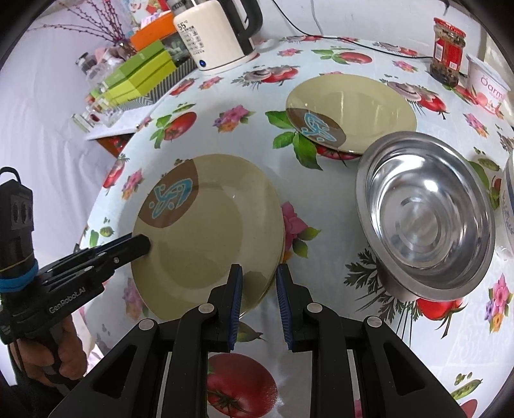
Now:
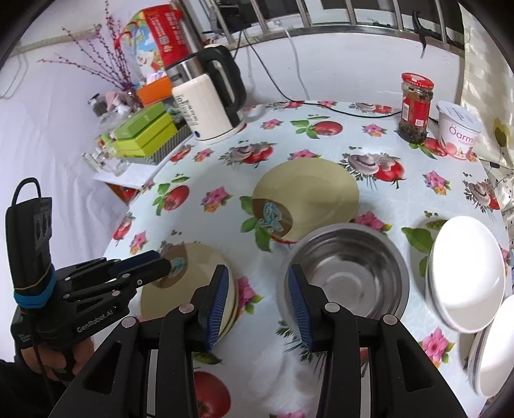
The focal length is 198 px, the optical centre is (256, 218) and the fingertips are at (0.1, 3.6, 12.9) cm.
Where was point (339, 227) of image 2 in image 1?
[410, 138]
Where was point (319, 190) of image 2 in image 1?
[366, 105]
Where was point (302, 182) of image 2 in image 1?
[344, 96]
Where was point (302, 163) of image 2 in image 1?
[339, 78]
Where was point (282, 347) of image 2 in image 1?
[354, 305]
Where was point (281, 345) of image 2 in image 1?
[352, 301]
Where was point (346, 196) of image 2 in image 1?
[400, 114]
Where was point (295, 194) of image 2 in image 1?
[338, 107]
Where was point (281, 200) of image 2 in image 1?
[323, 112]
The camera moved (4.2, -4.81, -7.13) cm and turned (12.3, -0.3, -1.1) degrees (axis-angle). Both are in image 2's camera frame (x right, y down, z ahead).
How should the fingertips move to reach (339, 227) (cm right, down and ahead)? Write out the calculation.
Same point in image 1: (410, 138)
Lens distortion: too large to triangulate
Depth by eye ≈ 19.3 cm
Right of the camera ≈ 8.6 cm
Down from the camera ≈ 0.9 cm
Offset = (right, down, depth) - fingertips = (8.6, 0.9, 19.3) - (0.1, 3.6, 12.9) = (8.5, -2.7, 6.4) cm
Between the fingers? no
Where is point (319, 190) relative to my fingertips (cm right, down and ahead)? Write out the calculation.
Same point in image 1: (366, 105)
Lens distortion: too large to triangulate
Depth by eye ≈ 27.2 cm
Right of the camera ≈ 9.0 cm
Down from the camera ≈ -4.0 cm
Offset = (right, down, depth) - fingertips = (9.0, -4.0, 27.2) - (0.1, 3.6, 12.9) = (8.9, -7.6, 14.3) cm
Between the fingers? no
